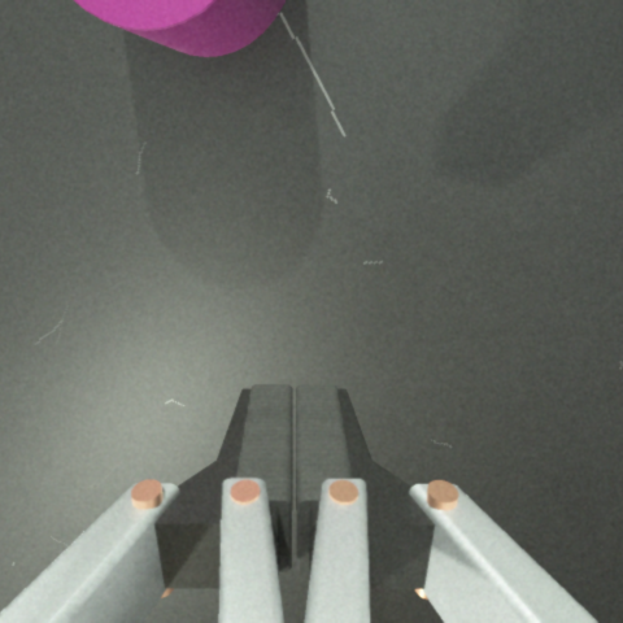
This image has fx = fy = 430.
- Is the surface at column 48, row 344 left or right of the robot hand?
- Left
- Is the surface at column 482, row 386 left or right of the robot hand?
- Right
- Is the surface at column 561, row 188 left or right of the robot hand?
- Right
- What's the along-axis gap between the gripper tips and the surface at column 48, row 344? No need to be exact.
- Around 3 in
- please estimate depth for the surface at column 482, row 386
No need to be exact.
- Around 6 in
